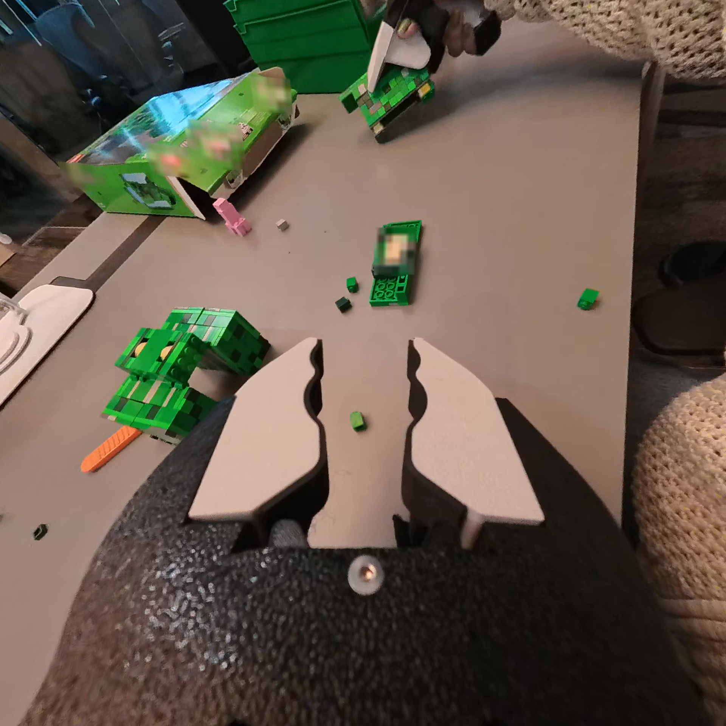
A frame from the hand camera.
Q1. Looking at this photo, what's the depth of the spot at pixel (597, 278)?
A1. Measured from the camera, the spot at pixel (597, 278) is 21.0cm away.

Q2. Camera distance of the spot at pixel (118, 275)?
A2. The camera sees the spot at pixel (118, 275) at a depth of 40.9cm.

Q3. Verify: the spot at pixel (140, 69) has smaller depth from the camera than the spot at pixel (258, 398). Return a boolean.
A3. False

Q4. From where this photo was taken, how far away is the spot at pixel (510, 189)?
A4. From the lens, the spot at pixel (510, 189) is about 27.9cm away.

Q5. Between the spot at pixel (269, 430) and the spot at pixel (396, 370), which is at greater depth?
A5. Of the spot at pixel (269, 430) and the spot at pixel (396, 370), the camera is farther from the spot at pixel (396, 370).

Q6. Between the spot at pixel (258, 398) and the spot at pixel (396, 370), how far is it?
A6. As the crow flies, the spot at pixel (396, 370) to the spot at pixel (258, 398) is 13.8cm.

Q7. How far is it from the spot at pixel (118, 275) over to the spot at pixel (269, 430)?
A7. The direct distance between the spot at pixel (118, 275) and the spot at pixel (269, 430) works out to 46.7cm.

